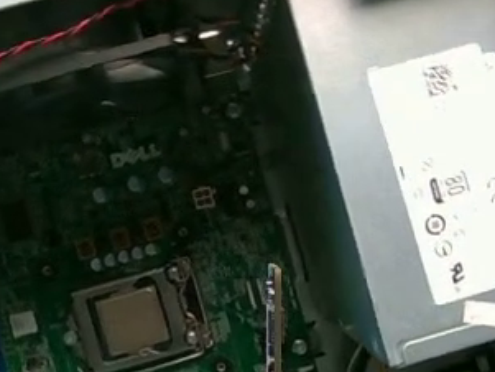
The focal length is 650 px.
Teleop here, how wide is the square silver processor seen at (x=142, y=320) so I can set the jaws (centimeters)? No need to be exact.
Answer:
7 cm
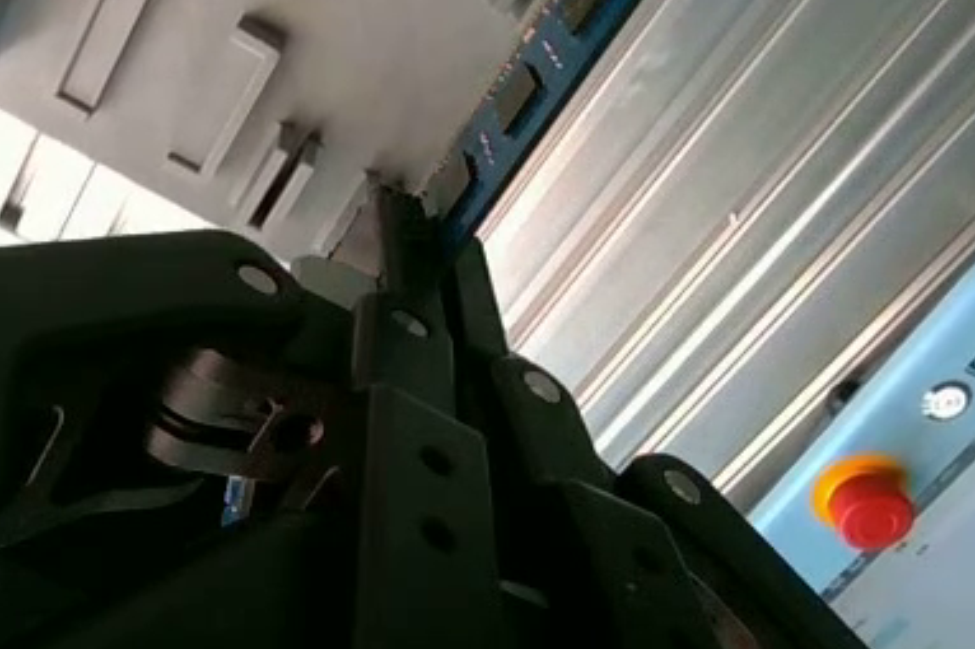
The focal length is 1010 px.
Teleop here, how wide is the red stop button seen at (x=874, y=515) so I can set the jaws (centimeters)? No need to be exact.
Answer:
3 cm
